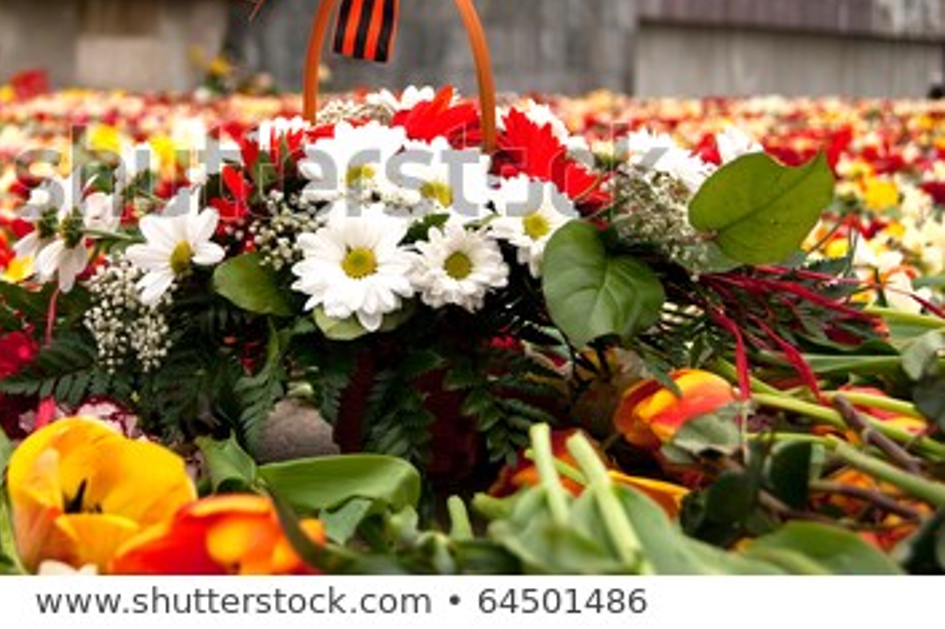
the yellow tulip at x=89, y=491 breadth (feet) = 0.2
